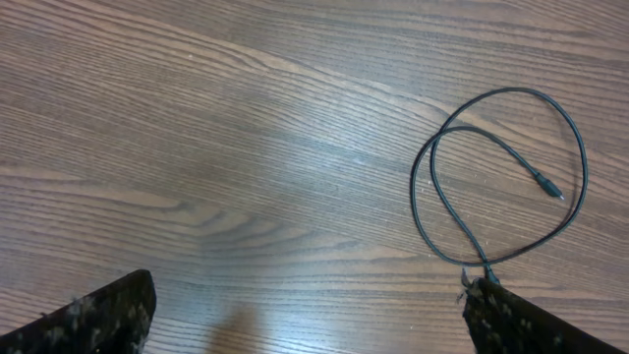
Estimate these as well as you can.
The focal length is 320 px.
end effector lateral offset to the small plug near column 544, row 182: Right 10.1 inches
gripper approach offset of the small plug near column 544, row 182: 9.6 inches
